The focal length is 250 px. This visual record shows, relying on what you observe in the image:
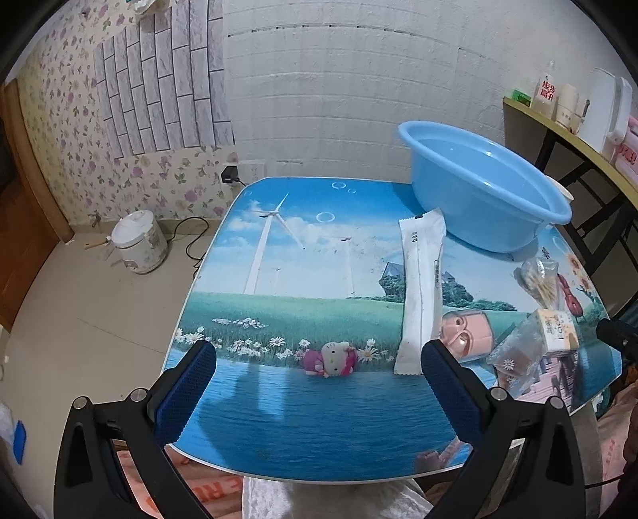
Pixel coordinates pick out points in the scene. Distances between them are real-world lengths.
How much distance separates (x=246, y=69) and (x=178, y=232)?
0.83 meters

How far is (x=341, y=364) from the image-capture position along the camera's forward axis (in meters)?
0.15

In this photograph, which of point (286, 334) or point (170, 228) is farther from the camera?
point (170, 228)

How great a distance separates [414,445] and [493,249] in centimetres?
22.8

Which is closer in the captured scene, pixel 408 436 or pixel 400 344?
pixel 408 436

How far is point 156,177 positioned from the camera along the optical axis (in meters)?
0.86

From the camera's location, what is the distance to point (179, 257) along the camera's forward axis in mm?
992

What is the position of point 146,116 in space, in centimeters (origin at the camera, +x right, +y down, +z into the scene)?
(-66.7, -59.8, 63.8)

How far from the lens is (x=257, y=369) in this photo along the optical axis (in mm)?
162

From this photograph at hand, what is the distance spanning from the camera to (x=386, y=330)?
18.4 cm

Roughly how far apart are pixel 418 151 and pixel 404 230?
9.0 centimetres

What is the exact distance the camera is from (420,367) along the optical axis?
0.15 metres

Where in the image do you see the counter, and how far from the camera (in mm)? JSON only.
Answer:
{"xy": [303, 419], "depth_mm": 139}

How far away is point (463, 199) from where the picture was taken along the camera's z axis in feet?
0.68

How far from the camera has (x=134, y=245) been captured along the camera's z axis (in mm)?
796

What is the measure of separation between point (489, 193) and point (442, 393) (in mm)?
175

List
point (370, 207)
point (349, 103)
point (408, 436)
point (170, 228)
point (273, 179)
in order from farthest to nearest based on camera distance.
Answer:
1. point (170, 228)
2. point (349, 103)
3. point (273, 179)
4. point (370, 207)
5. point (408, 436)

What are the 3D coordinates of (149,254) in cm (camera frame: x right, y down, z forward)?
(-72.6, -7.1, 87.3)
